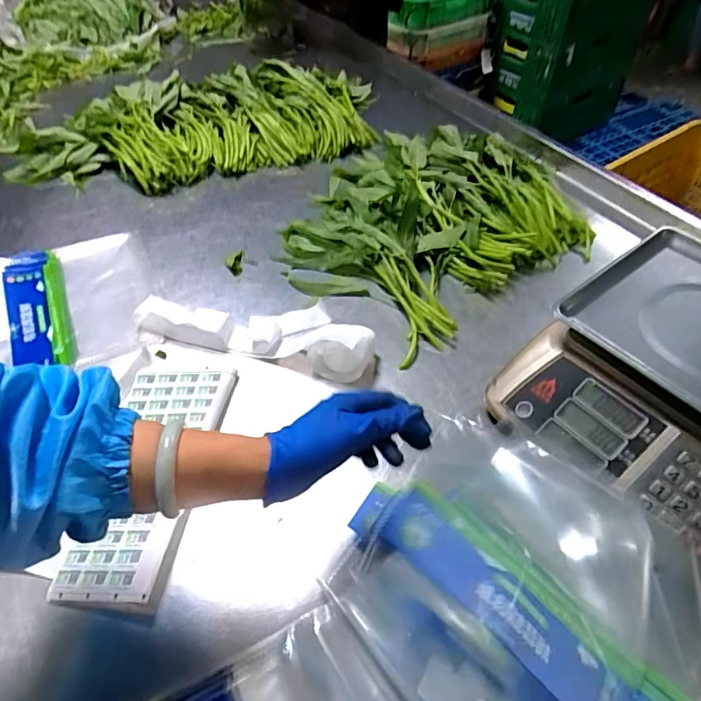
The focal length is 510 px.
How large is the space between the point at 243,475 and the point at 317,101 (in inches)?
34.24

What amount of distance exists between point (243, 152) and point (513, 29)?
135.4 centimetres

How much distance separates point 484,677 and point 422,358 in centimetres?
36.4

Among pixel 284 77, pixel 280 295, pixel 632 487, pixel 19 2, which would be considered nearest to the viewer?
pixel 632 487

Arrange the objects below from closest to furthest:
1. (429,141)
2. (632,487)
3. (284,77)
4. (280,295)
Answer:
1. (632,487)
2. (280,295)
3. (429,141)
4. (284,77)

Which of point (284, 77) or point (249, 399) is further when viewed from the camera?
point (284, 77)

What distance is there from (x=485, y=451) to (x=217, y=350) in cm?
37.0

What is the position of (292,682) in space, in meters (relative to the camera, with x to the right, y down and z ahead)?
(-0.049, 0.282, 0.435)

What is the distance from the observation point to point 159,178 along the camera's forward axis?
94.6cm

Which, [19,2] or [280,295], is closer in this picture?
[280,295]

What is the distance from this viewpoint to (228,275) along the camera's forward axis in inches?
31.40

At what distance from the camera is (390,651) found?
17.24 inches

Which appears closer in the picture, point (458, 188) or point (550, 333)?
point (550, 333)

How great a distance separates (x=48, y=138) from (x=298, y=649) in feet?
3.37

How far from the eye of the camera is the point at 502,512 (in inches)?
21.33

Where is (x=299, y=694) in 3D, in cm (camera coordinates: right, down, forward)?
(-4.3, 28.9, 43.0)

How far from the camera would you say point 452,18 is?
1732 millimetres

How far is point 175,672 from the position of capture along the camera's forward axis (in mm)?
440

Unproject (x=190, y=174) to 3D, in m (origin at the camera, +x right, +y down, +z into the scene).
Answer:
(-0.297, -0.326, 0.948)

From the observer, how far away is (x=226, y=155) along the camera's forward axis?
3.189ft

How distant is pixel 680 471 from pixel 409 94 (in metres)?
1.03

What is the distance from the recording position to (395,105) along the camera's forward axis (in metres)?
1.24

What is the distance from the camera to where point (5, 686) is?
43.8 cm
